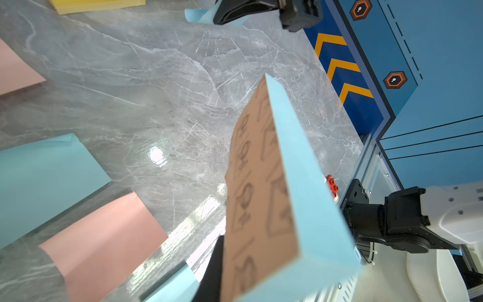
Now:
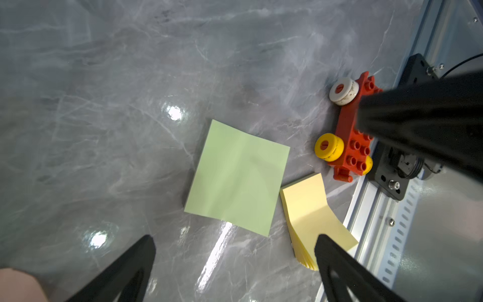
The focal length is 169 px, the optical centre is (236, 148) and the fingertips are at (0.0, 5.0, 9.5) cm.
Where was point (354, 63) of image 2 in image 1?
[325, 168]
